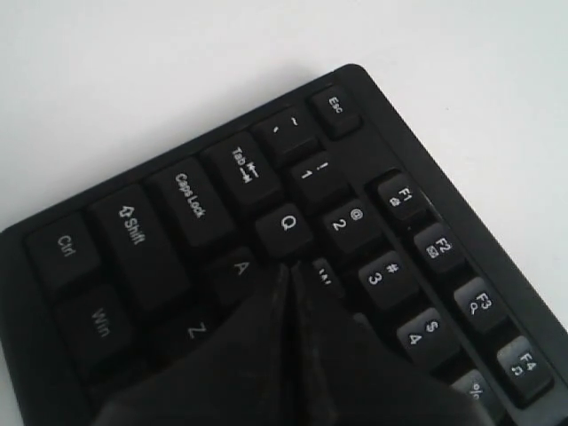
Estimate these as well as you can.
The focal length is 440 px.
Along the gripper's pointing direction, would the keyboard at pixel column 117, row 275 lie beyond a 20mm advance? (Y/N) N
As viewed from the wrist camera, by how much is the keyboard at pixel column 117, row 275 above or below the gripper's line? up: 8mm
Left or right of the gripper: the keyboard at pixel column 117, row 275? left
